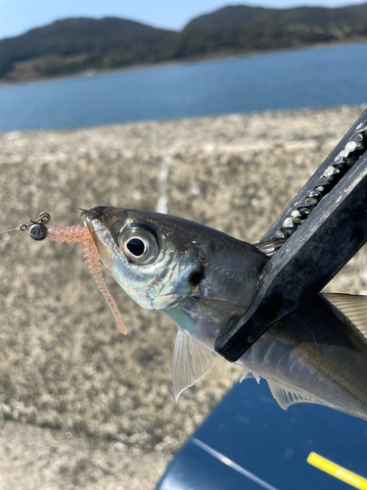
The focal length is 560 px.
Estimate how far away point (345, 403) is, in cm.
17.2
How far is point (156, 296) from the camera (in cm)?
16.3
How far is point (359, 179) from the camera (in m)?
0.130
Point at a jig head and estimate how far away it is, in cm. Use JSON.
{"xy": [37, 226], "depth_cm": 15.9}
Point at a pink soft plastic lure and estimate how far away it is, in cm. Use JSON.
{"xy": [89, 260], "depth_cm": 16.2}
